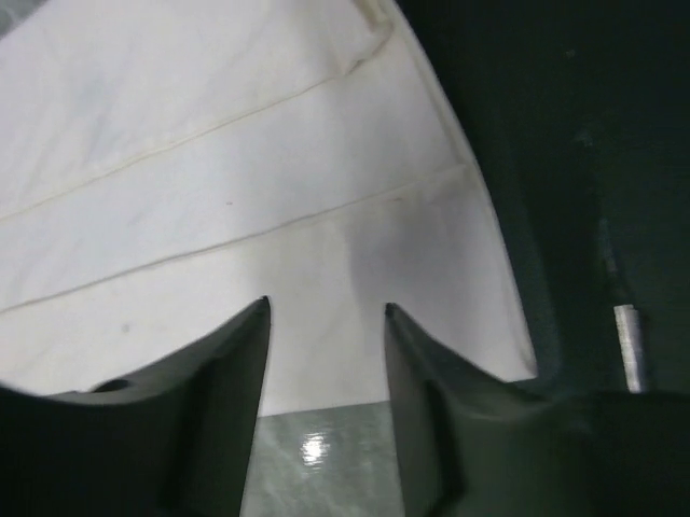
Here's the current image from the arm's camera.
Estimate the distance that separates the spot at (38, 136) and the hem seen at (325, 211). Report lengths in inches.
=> 8.6 inches
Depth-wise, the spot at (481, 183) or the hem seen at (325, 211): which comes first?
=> The spot at (481, 183)
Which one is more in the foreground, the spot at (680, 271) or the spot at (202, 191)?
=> The spot at (680, 271)
